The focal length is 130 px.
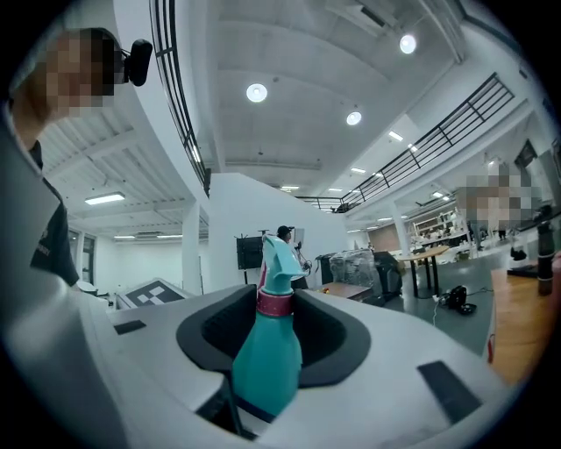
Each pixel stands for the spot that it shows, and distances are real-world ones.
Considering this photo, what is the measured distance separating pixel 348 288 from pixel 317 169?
5622mm

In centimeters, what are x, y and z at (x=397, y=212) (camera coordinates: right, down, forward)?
(358.0, -29.5, 313.4)

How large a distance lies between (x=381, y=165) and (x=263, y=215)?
6.288m

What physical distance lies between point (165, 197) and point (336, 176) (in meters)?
6.486

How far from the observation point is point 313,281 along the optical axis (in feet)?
10.119

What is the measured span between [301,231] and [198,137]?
13.733 ft

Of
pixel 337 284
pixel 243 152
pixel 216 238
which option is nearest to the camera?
pixel 337 284

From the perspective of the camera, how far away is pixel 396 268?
1819 millimetres

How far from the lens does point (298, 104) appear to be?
308.3 cm

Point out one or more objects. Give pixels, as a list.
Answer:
- pink collar [273, 302]

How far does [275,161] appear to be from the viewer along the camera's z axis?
16.990 ft

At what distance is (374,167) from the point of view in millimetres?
5283

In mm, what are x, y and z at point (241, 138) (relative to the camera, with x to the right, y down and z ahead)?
(-1224, -2880, 3977)

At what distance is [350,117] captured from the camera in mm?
2856

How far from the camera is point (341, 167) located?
5543 mm

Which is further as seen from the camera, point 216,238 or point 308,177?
point 308,177

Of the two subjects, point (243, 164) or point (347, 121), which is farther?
point (243, 164)

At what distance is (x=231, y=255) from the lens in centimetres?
271.3
